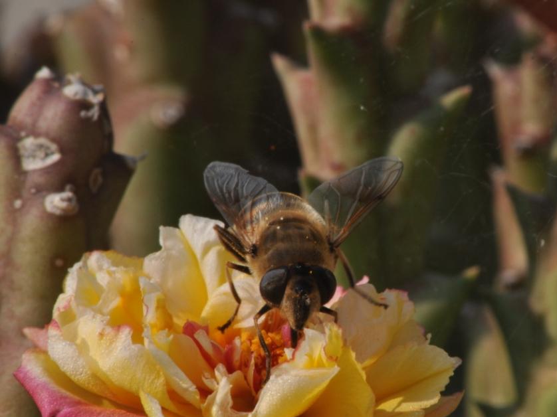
In the real world, how wide is the fly on flower? Measure in mm. Just the number. -> 14
Please report the distance between the lens and the fly on flower. Measure in mm. Just the number. -> 96
